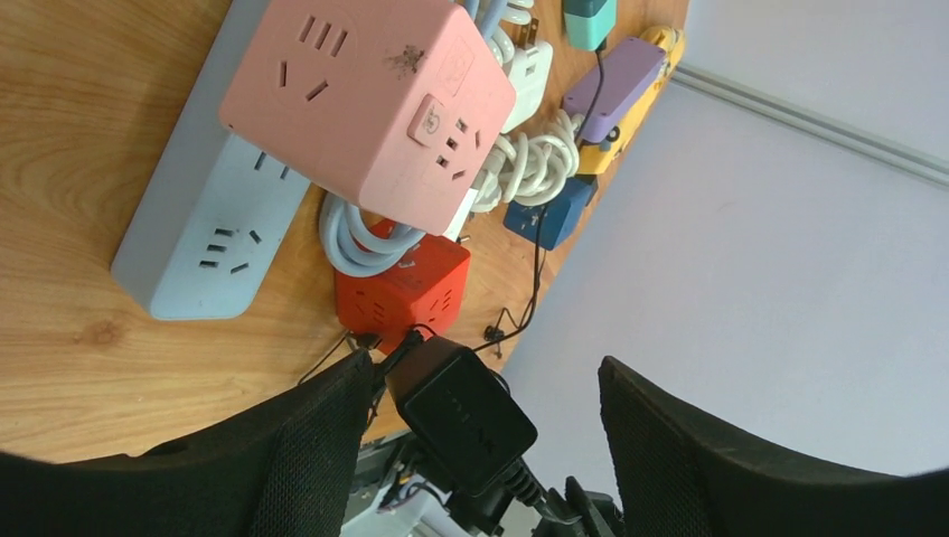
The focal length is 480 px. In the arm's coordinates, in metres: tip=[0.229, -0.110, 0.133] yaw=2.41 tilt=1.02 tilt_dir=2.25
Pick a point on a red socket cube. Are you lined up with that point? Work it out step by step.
Red socket cube: pixel (404, 285)
Spot straight below the gripper: (264, 204)
Error right in the image ≈ 0.037 m
Error up in the image ≈ -0.093 m
Image right, in the arm's axes = (cos(yaw), sin(yaw)) = (cos(2.41), sin(2.41)) = (-0.744, 0.668)
Image up, in the arm's axes = (-sin(yaw), cos(yaw)) = (-0.668, -0.744)
Move = error right × image right + error up × image up = 0.037 × (-0.744, 0.668) + (-0.093) × (-0.668, -0.744) = (0.035, 0.094) m
Goal = tip + move = (0.229, -0.110) + (0.035, 0.094) = (0.264, -0.016) m
Length of the move = √(0.035² + 0.094²) = 0.100 m
Lined up (within 0.02 m)? 0.100 ≥ 0.02, so no
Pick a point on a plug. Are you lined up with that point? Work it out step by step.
Plug: pixel (459, 415)
Spot straight below the gripper: (264, 204)
Error right in the image ≈ -0.024 m (measured in the arm's xy plane; from this camera angle, the point appears right of the landing spot)
Error up in the image ≈ -0.005 m
Image right, in the arm's axes = (cos(yaw), sin(yaw)) = (cos(2.41), sin(2.41)) = (-0.744, 0.668)
Image up, in the arm's axes = (-sin(yaw), cos(yaw)) = (-0.668, -0.744)
Move = error right × image right + error up × image up = -0.024 × (-0.744, 0.668) + (-0.005) × (-0.668, -0.744) = (0.021, -0.012) m
Goal = tip + move = (0.229, -0.110) + (0.021, -0.012) = (0.250, -0.122) m
Length of the move = √(0.021² + (-0.012)²) = 0.024 m
Lined up (within 0.02 m)? 0.024 ≥ 0.02, so no
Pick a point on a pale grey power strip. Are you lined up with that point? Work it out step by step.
Pale grey power strip: pixel (206, 239)
Spot straight below the gripper: (264, 204)
Error right in the image ≈ -0.024 m
Error up in the image ≈ 0.004 m
Image right, in the arm's axes = (cos(yaw), sin(yaw)) = (cos(2.41), sin(2.41)) = (-0.744, 0.668)
Image up, in the arm's axes = (-sin(yaw), cos(yaw)) = (-0.668, -0.744)
Move = error right × image right + error up × image up = -0.024 × (-0.744, 0.668) + 0.004 × (-0.668, -0.744) = (0.015, -0.019) m
Goal = tip + move = (0.229, -0.110) + (0.015, -0.019) = (0.244, -0.129) m
Length of the move = √(0.015² + (-0.019)²) = 0.024 m
Lined up (within 0.02 m)? 0.024 ≥ 0.02, so no
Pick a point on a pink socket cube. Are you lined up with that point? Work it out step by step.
Pink socket cube: pixel (370, 101)
Spot straight below the gripper: (264, 204)
Error right in the image ≈ 0.018 m
Error up in the image ≈ 0.054 m
Image right, in the arm's axes = (cos(yaw), sin(yaw)) = (cos(2.41), sin(2.41)) = (-0.744, 0.668)
Image up, in the arm's axes = (-sin(yaw), cos(yaw)) = (-0.668, -0.744)
Move = error right × image right + error up × image up = 0.018 × (-0.744, 0.668) + 0.054 × (-0.668, -0.744) = (-0.049, -0.028) m
Goal = tip + move = (0.229, -0.110) + (-0.049, -0.028) = (0.180, -0.138) m
Length of the move = √((-0.049)² + (-0.028)²) = 0.056 m
Lined up (within 0.02 m)? 0.056 ≥ 0.02, so no
